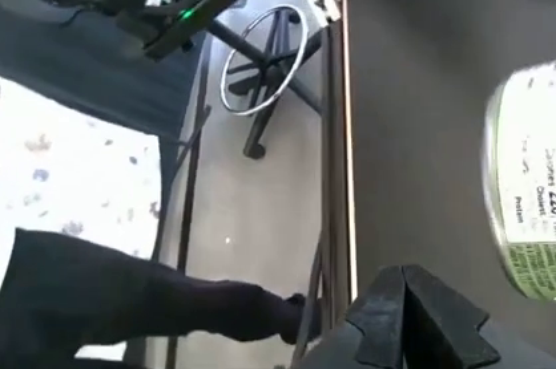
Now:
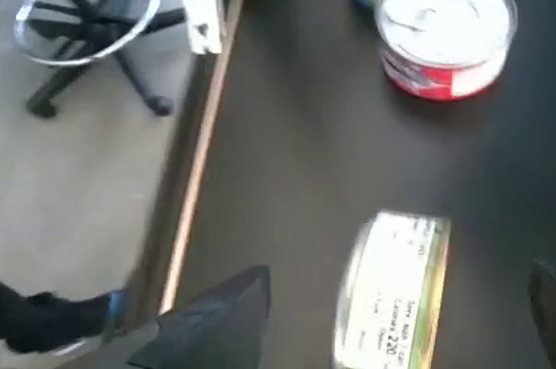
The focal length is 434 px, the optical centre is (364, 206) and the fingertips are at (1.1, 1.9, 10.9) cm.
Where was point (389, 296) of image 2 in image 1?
[537, 149]
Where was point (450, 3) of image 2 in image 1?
out of view
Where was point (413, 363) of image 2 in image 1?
out of view
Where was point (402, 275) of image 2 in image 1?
[549, 117]
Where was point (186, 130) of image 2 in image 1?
[332, 108]
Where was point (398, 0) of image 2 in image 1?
out of view
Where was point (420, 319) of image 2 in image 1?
out of view
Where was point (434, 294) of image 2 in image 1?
out of view
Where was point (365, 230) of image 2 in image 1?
[496, 96]
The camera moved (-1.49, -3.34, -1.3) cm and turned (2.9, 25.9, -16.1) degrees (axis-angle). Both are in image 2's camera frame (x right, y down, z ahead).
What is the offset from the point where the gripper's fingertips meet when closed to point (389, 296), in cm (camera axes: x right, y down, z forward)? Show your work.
In image 1: (537, 149)
Lens distortion: small
Without the rotation = (537, 149) rotated by (-2.9, -25.9, 16.1) degrees = (340, 194)
Shift in y = 194 - 296 = -102 px
Pixels from centre = 194 - 206 = -12 px
Depth = (focal length × move down - pixels from centre × move ahead) / shift = (434 × (-3.34) - (-12) × (-1.3)) / (-102) = (-1449.56 - 15.6) / (-102) = -1465.16 / (-102) = 14.4 cm
Right of the camera = (x - centre x) × depth / focal length = (389 - 364) × 14.4 / 434 = 0.8 cm
Down from the camera = (y - centre y) × depth / focal length = (296 - 206) × 14.4 / 434 = 3.0 cm
From the fingertips = (right, down, depth) - fingertips = (0.8, 3.0, 14.4) - (1.1, 1.9, 10.9) = (-0.3, 1.1, 3.5) cm
Between the fingers? no
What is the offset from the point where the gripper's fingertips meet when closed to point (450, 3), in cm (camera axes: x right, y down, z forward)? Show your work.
In image 1: out of view, so can't triangulate
Estimated depth ≈ 27.2 cm
Right of the camera ≈ 5.4 cm
Down from the camera ≈ -12.9 cm
From the fingertips = (right, down, depth) - fingertips = (5.4, -12.9, 27.2) - (1.1, 1.9, 10.9) = (4.3, -14.8, 16.3) cm
Between the fingers? no
